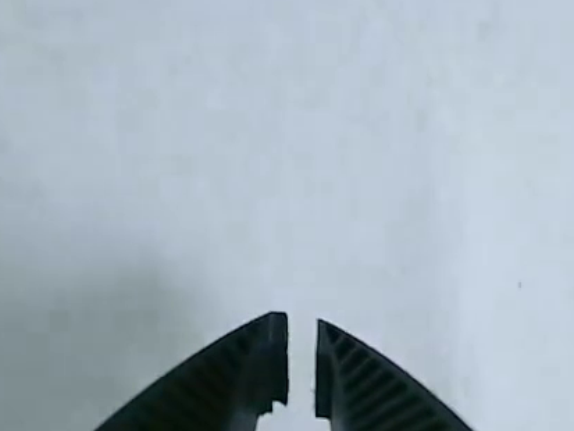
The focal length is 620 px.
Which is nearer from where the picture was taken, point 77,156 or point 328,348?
point 328,348

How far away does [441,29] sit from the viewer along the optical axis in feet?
0.699

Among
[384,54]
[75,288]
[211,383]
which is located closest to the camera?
[211,383]

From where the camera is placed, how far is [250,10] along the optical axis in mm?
209

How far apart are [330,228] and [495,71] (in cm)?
8.0

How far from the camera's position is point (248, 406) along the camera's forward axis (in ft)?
0.372

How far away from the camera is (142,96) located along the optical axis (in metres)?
0.198

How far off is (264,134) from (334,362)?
0.319 feet

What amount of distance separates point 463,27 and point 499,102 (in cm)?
2.9

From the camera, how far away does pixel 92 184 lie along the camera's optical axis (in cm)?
18.9

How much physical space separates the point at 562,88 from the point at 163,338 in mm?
154

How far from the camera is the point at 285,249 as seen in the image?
18.9 centimetres

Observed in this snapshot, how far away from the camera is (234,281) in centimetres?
18.5

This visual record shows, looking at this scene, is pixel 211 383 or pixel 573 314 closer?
pixel 211 383

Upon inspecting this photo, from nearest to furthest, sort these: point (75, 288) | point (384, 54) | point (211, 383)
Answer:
1. point (211, 383)
2. point (75, 288)
3. point (384, 54)

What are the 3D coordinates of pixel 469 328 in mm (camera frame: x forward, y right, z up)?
(187, 56, -35)

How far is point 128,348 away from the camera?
6.99 inches

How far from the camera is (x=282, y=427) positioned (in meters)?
0.175

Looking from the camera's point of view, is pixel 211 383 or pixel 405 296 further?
pixel 405 296

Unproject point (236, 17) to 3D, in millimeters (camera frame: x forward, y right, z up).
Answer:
(208, -16, 64)

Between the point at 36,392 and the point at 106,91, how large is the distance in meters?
0.090

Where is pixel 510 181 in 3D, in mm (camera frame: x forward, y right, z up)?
(200, 73, 11)

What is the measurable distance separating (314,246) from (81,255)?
0.067 meters
